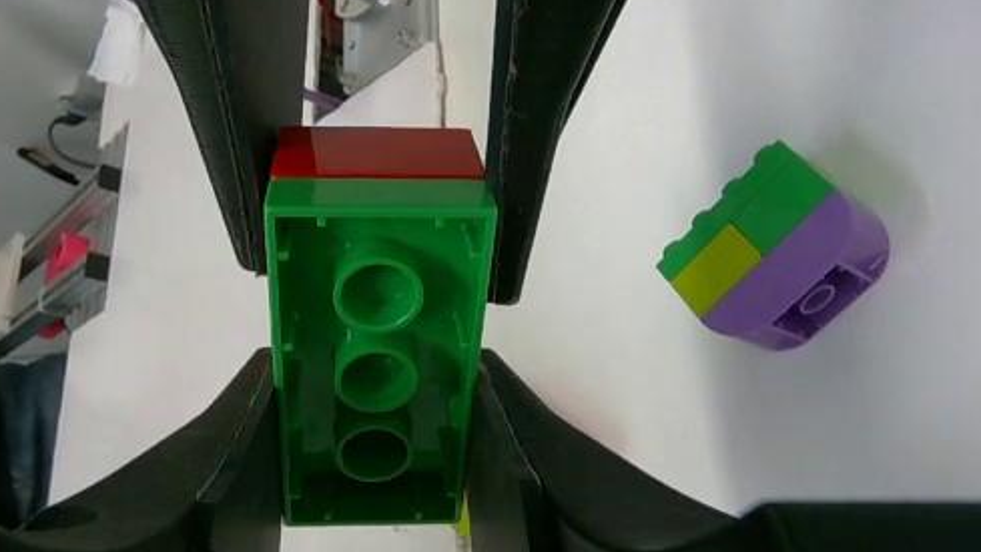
Project the centers of the two-brick block seen at x=773, y=261 and the green brick seen at x=378, y=261 onto the image's horizontal axis. Which end of the resulting interval, left or right, comes from the two-brick block seen at x=773, y=261?
Right
With x increasing rightward in the image, would sorting the list [the green brick seen at x=378, y=261, the two-brick block seen at x=773, y=261] by ascending x leave it unchanged?
Yes
